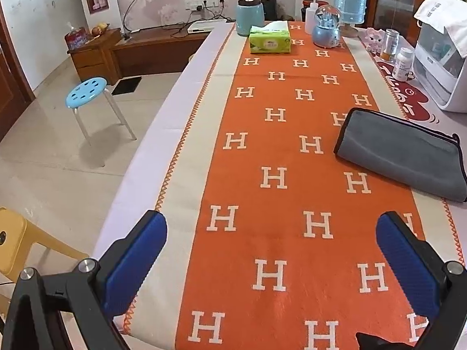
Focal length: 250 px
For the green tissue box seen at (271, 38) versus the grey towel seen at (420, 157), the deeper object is the green tissue box.
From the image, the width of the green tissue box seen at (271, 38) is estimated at 13 centimetres.
